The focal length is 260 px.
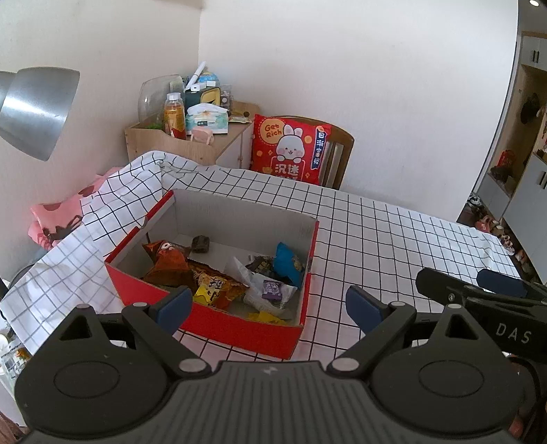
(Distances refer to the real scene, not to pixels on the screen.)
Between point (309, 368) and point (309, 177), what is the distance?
3.970 ft

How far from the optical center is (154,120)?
760 mm

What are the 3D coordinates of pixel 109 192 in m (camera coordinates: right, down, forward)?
(-0.419, -0.077, 0.570)

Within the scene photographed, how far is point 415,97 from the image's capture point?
1.013 m

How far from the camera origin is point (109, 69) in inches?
22.61

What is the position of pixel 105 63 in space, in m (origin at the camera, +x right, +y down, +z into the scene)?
(-0.500, -0.479, 0.549)

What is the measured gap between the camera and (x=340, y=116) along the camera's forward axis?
1172 millimetres

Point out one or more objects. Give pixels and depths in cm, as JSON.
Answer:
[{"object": "bench", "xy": [394, 231], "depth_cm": 61.2}]

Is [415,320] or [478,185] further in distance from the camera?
[478,185]

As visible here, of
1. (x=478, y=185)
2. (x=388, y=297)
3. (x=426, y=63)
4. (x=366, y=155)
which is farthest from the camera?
(x=478, y=185)

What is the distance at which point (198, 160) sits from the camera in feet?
2.500

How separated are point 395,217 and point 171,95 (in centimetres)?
75.0

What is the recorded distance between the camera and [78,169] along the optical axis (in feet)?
1.929

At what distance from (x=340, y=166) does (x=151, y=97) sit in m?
0.906

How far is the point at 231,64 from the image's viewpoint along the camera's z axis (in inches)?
43.54

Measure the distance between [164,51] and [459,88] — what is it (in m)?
1.346

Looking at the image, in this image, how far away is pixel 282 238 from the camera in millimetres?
474

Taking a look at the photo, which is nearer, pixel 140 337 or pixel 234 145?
pixel 140 337
